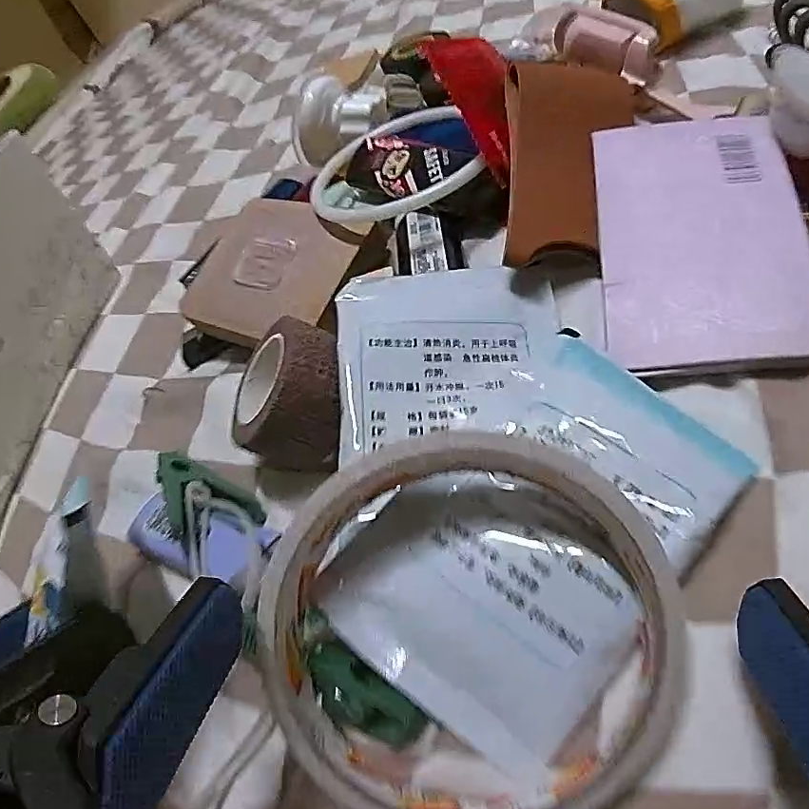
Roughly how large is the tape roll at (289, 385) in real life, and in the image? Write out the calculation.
True span ≈ 4.4 cm
Edge pixels: (283, 468), (296, 319)
Span in pixels = √((296 - 283)² + (468 - 319)²) = 150 px
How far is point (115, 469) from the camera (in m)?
0.20
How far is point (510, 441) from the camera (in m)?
0.13
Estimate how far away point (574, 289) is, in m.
0.18
